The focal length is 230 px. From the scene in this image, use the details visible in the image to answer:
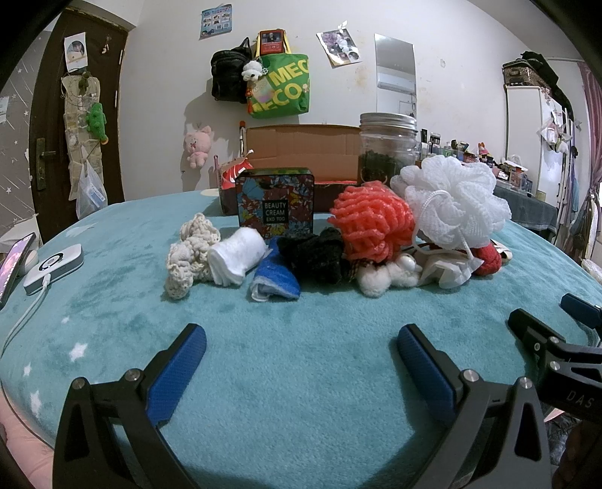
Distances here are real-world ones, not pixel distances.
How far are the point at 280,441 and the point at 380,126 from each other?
22.1 cm

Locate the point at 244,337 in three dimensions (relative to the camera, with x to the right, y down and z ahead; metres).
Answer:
(-0.029, 0.039, 0.109)

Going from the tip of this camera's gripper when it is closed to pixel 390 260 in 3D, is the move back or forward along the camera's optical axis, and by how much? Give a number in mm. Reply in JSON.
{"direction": "forward", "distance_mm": 19}

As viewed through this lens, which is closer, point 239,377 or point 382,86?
point 239,377

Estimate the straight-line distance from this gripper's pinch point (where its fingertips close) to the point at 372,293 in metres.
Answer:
0.048

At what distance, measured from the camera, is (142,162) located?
1.169 m

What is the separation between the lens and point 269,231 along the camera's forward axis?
0.676ft

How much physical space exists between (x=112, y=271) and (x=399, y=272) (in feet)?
0.790

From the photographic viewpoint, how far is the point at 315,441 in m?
0.063

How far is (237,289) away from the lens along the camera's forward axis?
14.6 centimetres

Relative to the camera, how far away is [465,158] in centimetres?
100.0

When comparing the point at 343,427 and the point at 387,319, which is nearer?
the point at 343,427

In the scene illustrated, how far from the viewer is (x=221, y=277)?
14.6 centimetres

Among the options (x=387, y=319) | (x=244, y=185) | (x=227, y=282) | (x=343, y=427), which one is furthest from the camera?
(x=244, y=185)

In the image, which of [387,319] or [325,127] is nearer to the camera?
[387,319]

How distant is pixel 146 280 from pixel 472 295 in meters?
0.250

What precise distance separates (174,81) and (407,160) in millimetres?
1559

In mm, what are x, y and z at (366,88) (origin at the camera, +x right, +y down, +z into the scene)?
(394, -1051, 1075)

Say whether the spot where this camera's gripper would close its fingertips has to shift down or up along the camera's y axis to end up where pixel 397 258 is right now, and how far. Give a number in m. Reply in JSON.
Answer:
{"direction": "up", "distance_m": 0.037}

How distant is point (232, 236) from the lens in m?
0.158

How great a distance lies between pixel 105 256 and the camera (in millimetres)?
188

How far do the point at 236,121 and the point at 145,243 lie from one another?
123.2 cm

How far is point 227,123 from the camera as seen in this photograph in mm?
1135

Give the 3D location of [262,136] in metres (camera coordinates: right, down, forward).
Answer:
(-0.087, -0.281, 0.462)

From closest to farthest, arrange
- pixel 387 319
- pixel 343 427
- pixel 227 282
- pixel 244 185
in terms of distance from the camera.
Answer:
pixel 343 427 → pixel 387 319 → pixel 227 282 → pixel 244 185

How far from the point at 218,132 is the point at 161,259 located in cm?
128.8

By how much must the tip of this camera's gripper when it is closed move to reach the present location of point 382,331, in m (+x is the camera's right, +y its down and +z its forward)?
(0.043, 0.002, -0.017)
